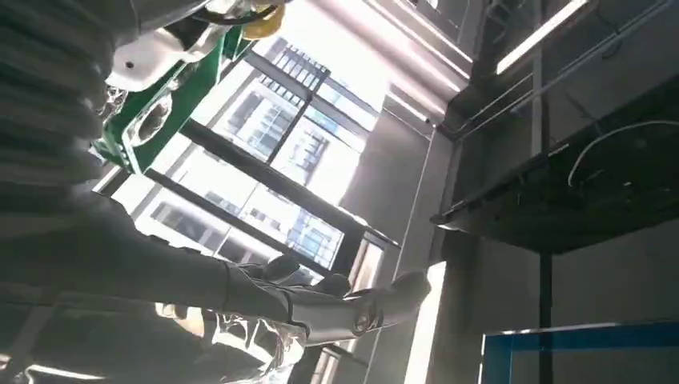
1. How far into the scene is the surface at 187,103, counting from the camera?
101.4 centimetres.
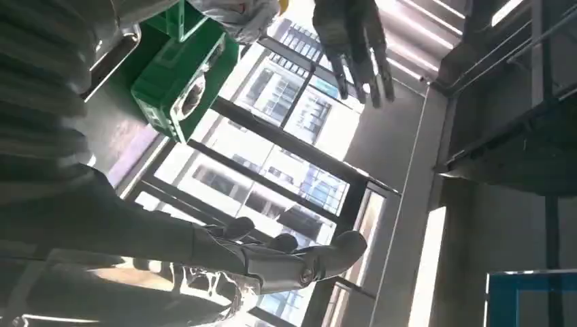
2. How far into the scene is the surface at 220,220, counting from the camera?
301.3 centimetres.
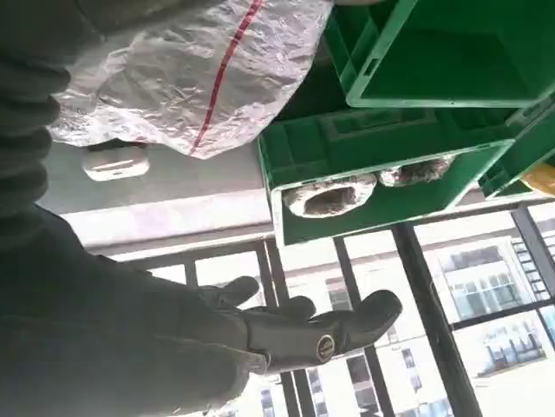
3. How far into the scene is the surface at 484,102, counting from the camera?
43.4 centimetres.
